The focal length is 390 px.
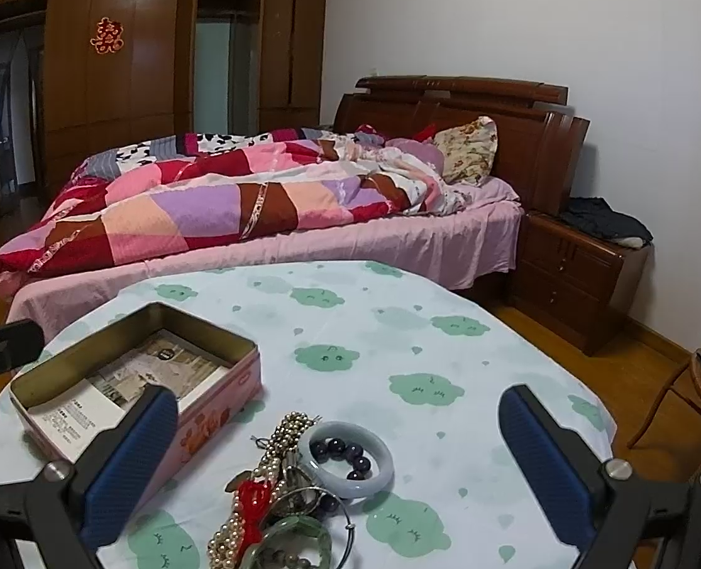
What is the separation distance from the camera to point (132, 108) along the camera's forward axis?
262.6cm

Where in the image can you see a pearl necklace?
[222,551]

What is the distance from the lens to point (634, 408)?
1096 millimetres

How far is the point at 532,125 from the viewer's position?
5.160 ft

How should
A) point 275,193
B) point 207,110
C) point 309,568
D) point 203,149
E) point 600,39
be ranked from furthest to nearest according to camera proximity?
point 207,110 → point 203,149 → point 600,39 → point 275,193 → point 309,568

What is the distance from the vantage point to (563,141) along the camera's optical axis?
1.470 m

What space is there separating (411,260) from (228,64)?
351.4cm

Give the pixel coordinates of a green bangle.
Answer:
[290, 560]

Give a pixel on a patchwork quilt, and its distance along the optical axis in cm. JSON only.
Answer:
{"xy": [246, 208], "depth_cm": 107.0}

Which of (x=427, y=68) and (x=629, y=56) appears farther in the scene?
(x=427, y=68)

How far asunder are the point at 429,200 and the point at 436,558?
4.362 ft

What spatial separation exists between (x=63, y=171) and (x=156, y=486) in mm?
3388

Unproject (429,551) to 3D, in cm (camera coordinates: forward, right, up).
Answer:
(20.4, 5.3, -17.4)

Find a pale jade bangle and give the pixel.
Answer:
[347, 460]

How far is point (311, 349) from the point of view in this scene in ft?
1.335

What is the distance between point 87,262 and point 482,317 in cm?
91.3

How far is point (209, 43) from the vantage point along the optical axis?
3.289 m

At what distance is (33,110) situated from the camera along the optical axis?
309.7cm

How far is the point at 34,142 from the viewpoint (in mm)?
3243

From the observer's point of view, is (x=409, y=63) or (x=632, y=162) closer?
(x=632, y=162)

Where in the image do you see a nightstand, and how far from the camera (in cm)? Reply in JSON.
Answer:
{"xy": [579, 271], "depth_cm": 136.2}

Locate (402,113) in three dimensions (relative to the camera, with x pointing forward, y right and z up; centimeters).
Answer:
(231.1, 34.6, 110.6)
